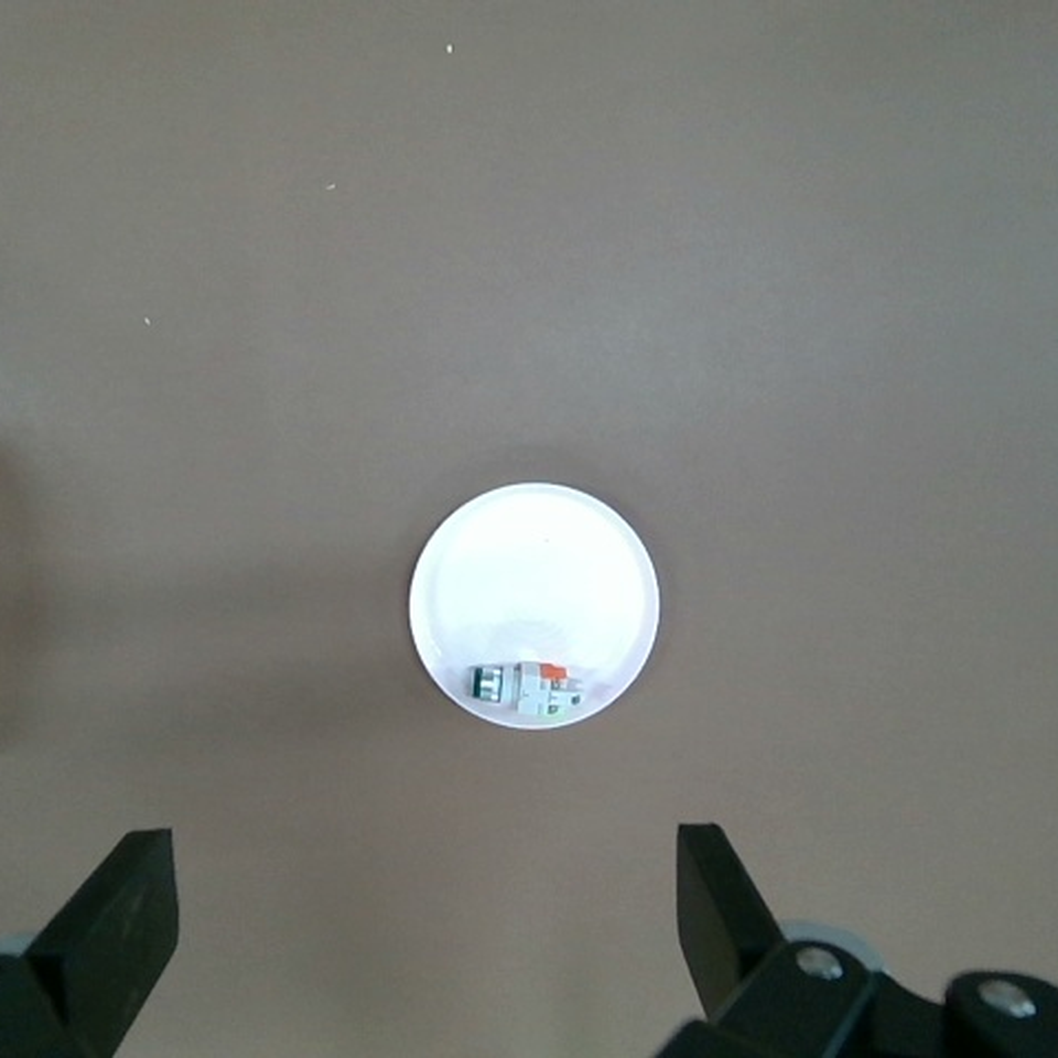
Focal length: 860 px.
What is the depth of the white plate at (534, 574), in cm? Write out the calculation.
Physical size ≈ 18.4 cm
Opposite edges: (411, 606), (657, 606)
Size in the image = 657 - 411 = 246 px
Depth = focal length * physical size / size in the image = 860 * 18.4 / 246 = 64.3 cm
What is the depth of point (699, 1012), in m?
0.69
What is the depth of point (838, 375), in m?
0.63
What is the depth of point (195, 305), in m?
0.62
